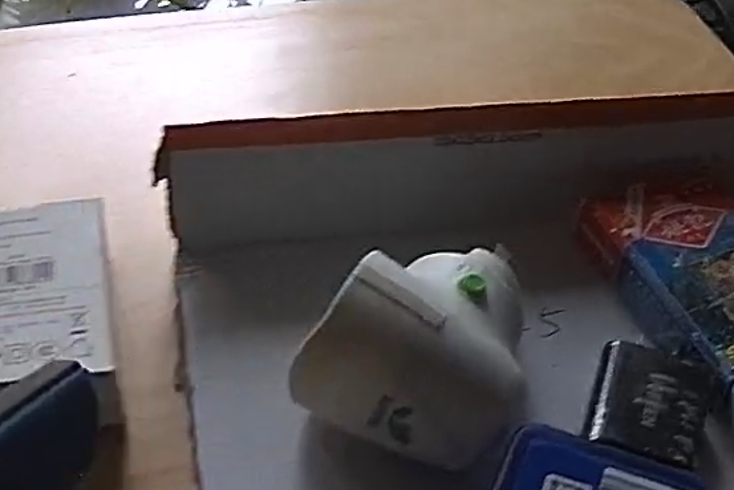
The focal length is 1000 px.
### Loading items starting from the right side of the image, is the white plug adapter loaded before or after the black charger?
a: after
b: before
a

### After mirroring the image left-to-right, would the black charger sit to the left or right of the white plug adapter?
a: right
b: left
b

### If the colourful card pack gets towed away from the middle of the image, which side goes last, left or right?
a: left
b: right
a

